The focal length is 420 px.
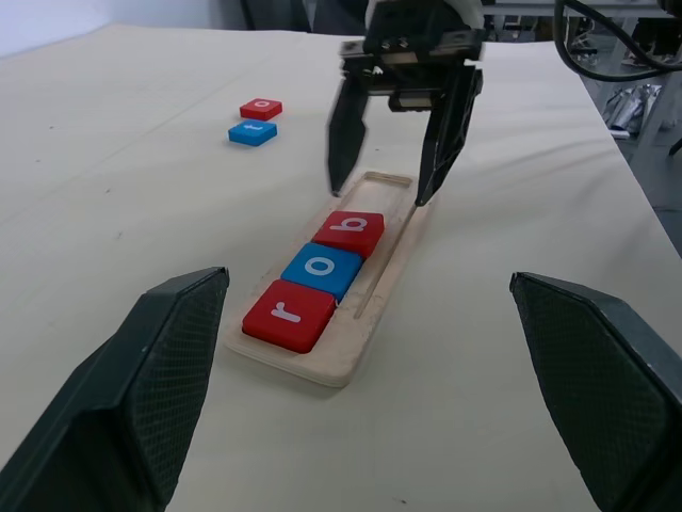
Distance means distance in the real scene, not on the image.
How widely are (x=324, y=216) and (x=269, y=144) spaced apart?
0.13 meters

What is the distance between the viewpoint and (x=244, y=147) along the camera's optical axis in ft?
1.10

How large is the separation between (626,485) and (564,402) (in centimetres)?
1.8

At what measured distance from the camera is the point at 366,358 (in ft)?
0.54

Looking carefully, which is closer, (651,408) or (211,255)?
(651,408)

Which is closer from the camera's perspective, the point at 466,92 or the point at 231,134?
the point at 466,92

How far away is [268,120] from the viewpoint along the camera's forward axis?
1.240 ft

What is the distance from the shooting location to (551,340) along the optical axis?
8.5cm

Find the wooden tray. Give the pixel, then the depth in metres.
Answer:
(375,304), 0.178 metres

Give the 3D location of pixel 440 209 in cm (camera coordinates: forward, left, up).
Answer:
(24.4, -5.8, 2.8)

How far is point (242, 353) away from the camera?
16.4 cm

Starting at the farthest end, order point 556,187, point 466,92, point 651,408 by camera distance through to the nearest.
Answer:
point 556,187, point 466,92, point 651,408

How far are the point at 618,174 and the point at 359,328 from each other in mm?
241

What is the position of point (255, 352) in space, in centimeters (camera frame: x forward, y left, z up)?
(16.1, 3.3, -3.6)

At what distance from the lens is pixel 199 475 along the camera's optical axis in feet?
0.36

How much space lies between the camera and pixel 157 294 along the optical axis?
2.95 inches

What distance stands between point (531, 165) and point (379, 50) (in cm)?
16.1

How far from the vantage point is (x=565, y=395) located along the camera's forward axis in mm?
80
